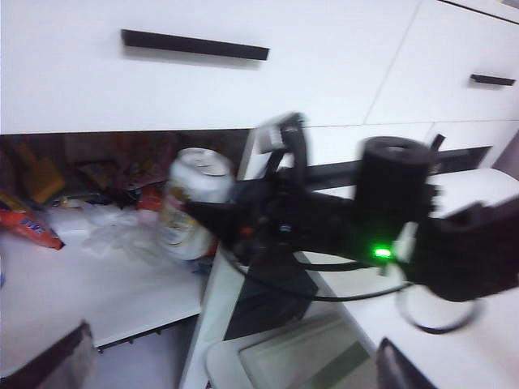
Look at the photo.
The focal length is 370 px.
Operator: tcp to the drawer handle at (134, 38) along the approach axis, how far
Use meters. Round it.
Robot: around 0.29m
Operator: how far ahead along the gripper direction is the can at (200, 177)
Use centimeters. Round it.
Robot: around 27cm
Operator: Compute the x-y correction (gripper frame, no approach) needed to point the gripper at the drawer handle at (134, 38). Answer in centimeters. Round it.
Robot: left by 11cm / up by 4cm
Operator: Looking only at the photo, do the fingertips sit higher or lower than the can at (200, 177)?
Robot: lower
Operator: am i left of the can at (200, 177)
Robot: no
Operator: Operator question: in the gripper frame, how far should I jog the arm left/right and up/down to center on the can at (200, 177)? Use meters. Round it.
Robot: left by 0.06m / down by 0.08m
